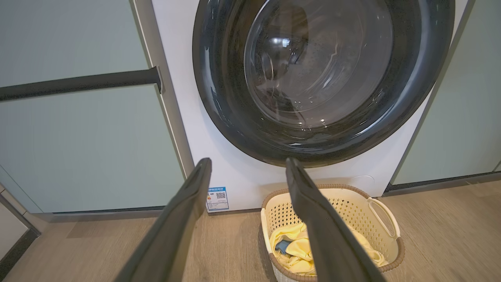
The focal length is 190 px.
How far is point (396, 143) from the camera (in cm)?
51.2
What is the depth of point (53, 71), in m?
0.365
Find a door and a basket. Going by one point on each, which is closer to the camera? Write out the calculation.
Door: pixel (219, 98), depth ≈ 38.6 cm
Basket: pixel (352, 199), depth ≈ 53.4 cm
Depths: 38.6 < 53.4
Closer to the camera: door
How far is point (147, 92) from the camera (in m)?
0.400
